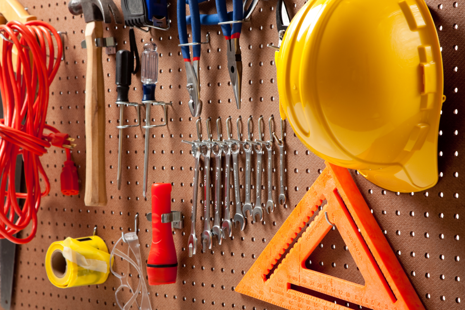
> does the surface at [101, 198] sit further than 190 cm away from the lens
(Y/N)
N
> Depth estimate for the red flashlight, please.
90.7 cm
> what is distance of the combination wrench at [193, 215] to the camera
90.4 cm
